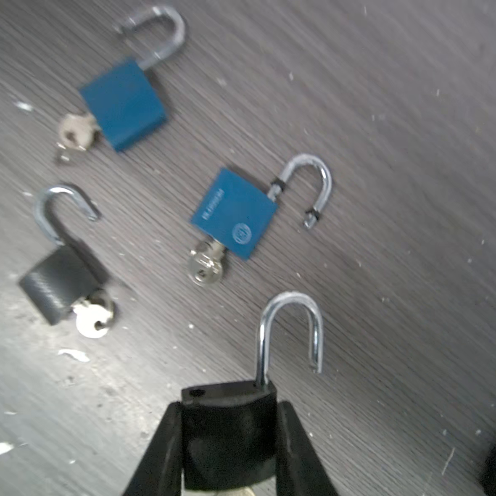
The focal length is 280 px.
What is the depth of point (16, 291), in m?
0.158
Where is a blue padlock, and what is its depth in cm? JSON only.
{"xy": [124, 104], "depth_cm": 15.2}
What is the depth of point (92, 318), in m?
0.154
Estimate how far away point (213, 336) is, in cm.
16.4
